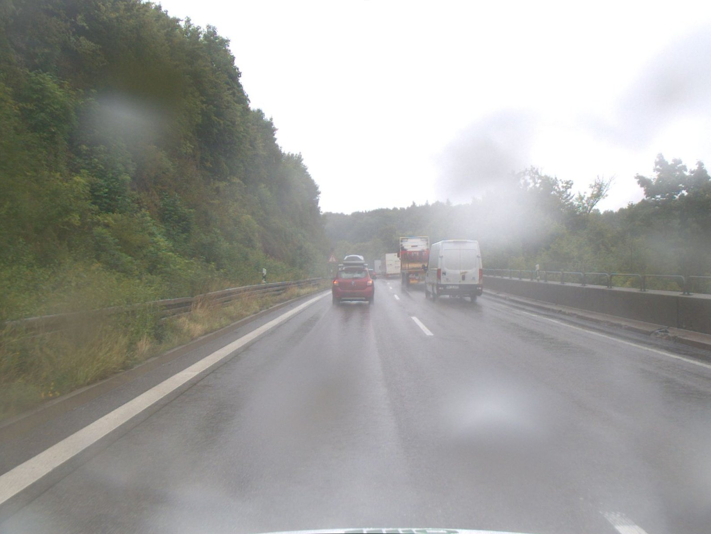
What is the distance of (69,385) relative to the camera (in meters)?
8.17

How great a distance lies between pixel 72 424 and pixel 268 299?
21.0 metres

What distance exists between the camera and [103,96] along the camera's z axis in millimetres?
29786

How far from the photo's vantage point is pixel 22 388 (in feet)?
24.0

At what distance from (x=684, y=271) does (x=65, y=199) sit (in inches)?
1229

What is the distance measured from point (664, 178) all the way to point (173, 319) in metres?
29.8

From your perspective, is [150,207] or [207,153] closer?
[150,207]

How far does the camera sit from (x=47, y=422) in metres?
6.95

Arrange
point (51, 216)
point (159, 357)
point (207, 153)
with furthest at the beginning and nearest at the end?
point (207, 153) → point (51, 216) → point (159, 357)

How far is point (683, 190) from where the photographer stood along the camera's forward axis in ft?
125

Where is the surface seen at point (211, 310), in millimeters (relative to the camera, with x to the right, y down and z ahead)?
(-3537, 1011, 17653)

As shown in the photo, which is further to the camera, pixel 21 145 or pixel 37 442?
pixel 21 145

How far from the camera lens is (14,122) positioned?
692 inches

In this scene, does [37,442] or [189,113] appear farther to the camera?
[189,113]

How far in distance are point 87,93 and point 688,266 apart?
31.1 metres

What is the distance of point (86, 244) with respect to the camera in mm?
19659

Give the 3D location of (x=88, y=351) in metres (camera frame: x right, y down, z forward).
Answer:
(-3.30, 1.00, 8.91)

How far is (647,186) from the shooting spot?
121 feet

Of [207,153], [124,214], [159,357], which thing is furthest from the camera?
[207,153]

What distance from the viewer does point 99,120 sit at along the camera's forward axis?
26361 mm

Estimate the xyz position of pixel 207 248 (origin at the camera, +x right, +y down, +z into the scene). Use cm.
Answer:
(-684, -82, 3328)

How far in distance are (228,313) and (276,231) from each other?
5570cm

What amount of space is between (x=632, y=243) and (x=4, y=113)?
37964mm
